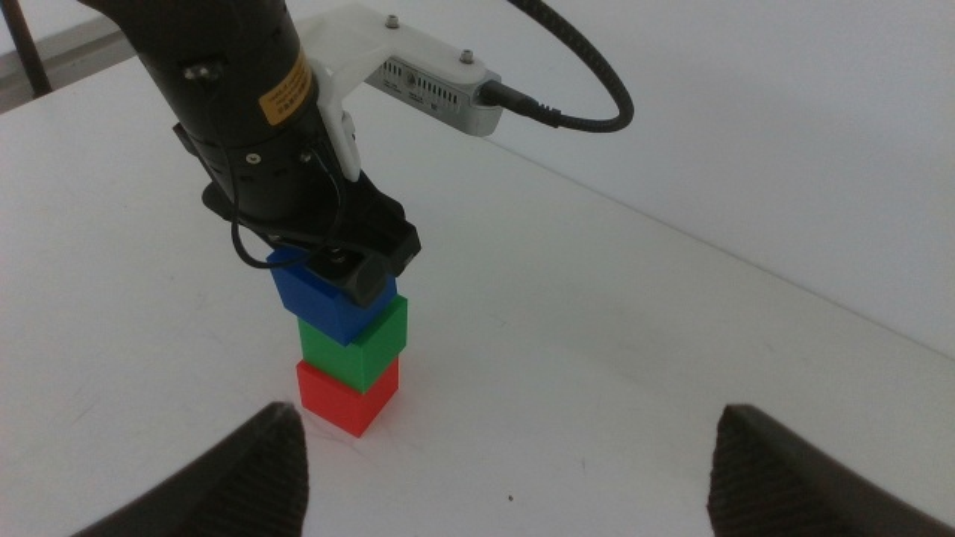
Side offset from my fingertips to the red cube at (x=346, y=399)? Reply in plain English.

I need to move sideways to line up with the red cube at (x=346, y=399), and the move is 10 centimeters left.

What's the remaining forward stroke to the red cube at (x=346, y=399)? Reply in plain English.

For the fingertips to be even with the red cube at (x=346, y=399), the arm must advance 30 centimeters.

